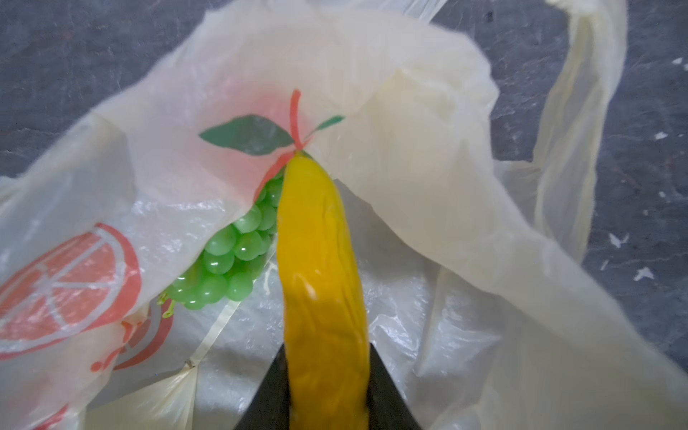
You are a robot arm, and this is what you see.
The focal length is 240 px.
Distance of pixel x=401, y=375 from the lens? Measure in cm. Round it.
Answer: 17 centimeters from the camera.
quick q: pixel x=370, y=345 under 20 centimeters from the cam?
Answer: Yep
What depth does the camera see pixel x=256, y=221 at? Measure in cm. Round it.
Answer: Maybe 15 centimeters.
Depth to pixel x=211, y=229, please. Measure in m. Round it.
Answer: The camera is 0.11 meters from pixel x=211, y=229.
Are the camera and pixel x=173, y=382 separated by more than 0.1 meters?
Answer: Yep
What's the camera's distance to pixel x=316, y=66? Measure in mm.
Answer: It's roughly 69 millimeters from the lens.
